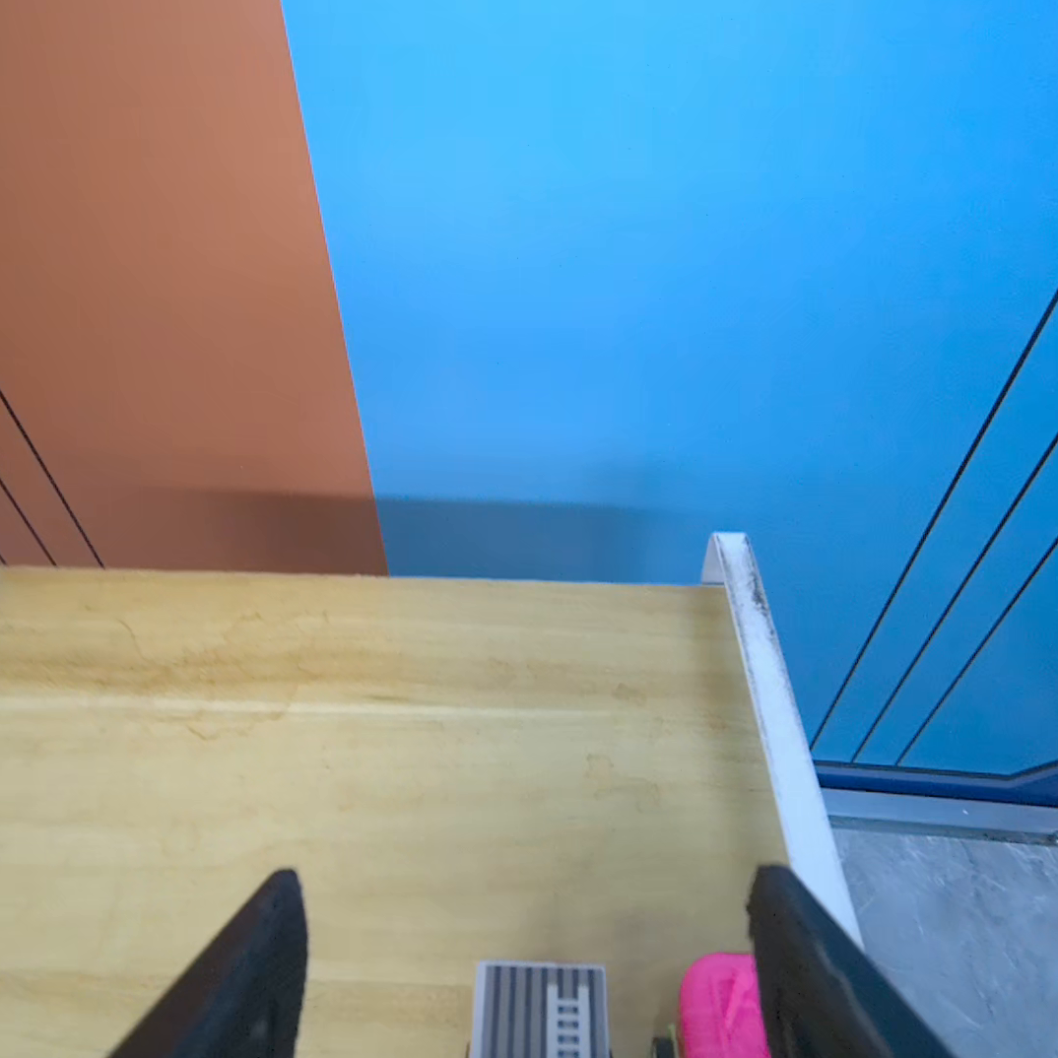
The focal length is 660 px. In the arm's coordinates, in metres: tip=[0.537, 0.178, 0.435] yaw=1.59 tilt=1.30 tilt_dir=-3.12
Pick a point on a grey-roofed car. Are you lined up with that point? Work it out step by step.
Grey-roofed car: pixel (543, 1045)
Spot straight below the gripper: (521, 1001)
Offset right in the picture ≈ 0.004 m
Offset up in the picture ≈ -0.006 m
Picture right, in the arm's axes = (cos(yaw), sin(yaw)) = (cos(1.59), sin(1.59)) = (-0.019, 1.000)
Picture up, in the arm's axes = (-sin(yaw), cos(yaw)) = (-1.000, -0.019)
Move = offset right * picture right + offset up * picture up = 0.004 * (-0.019, 1.000) + (-0.006) * (-1.000, -0.019) = (0.006, 0.004) m
Target = tip + move = (0.537, 0.178) + (0.006, 0.004) = (0.543, 0.182) m
Distance to move = sqrt(0.006^2 + 0.004^2) = 0.007 m
Lined up (within 0.02 m)? 0.007 < 0.02, so yes
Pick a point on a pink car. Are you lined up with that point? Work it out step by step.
Pink car: pixel (720, 1035)
Spot straight below the gripper: (521, 1001)
Offset right in the picture ≈ 0.038 m
Offset up in the picture ≈ -0.005 m
Picture right, in the arm's axes = (cos(yaw), sin(yaw)) = (cos(1.59), sin(1.59)) = (-0.019, 1.000)
Picture up, in the arm's axes = (-sin(yaw), cos(yaw)) = (-1.000, -0.019)
Move = offset right * picture right + offset up * picture up = 0.038 * (-0.019, 1.000) + (-0.005) * (-1.000, -0.019) = (0.004, 0.038) m
Target = tip + move = (0.537, 0.178) + (0.004, 0.038) = (0.541, 0.216) m
Distance to move = sqrt(0.004^2 + 0.038^2) = 0.038 m
Lined up (within 0.02 m)? 0.038 >= 0.02, so no
